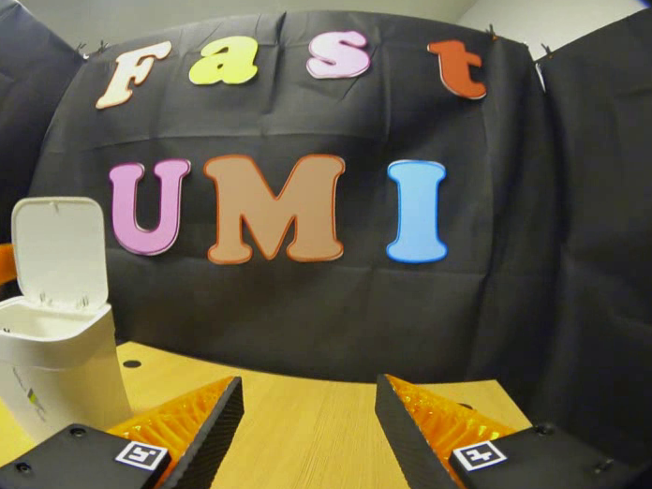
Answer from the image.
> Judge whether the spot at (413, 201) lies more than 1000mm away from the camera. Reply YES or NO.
NO
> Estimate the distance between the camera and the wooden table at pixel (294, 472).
Approximately 345mm
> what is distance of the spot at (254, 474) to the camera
Approximately 330mm
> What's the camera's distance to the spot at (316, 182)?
Approximately 748mm
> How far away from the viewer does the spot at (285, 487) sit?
Approximately 305mm
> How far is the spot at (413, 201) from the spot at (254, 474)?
Approximately 732mm
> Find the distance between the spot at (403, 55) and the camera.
Approximately 777mm
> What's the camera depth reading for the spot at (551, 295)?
Approximately 723mm
